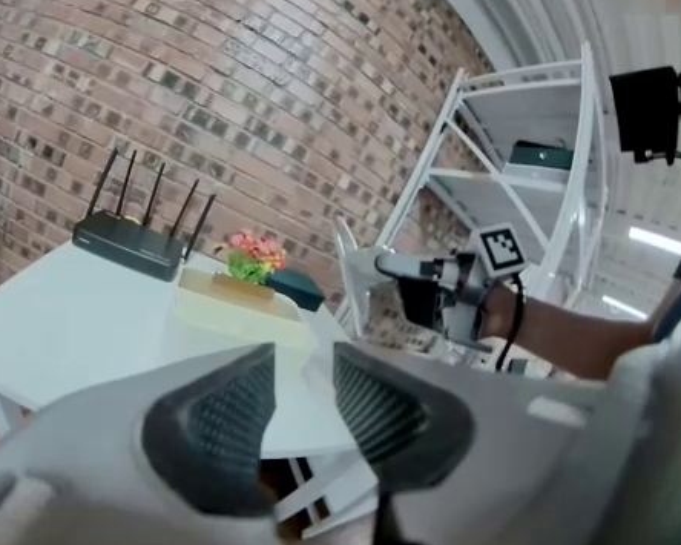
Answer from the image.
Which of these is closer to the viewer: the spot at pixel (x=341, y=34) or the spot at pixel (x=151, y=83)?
spot at pixel (x=151, y=83)

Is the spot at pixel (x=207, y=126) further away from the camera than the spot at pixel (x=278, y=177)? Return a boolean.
false

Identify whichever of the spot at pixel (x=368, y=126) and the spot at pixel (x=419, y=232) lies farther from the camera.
spot at pixel (x=419, y=232)

